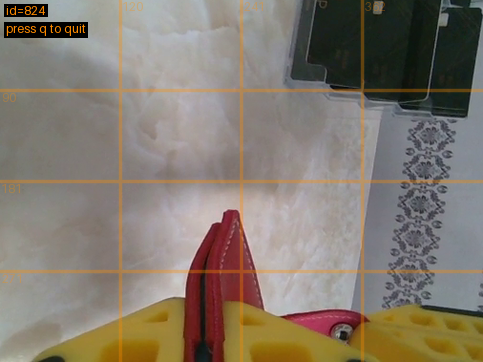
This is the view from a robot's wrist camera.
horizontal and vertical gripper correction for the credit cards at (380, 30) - 13.6 cm right and 5.1 cm up
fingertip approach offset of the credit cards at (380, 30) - 24.3 cm
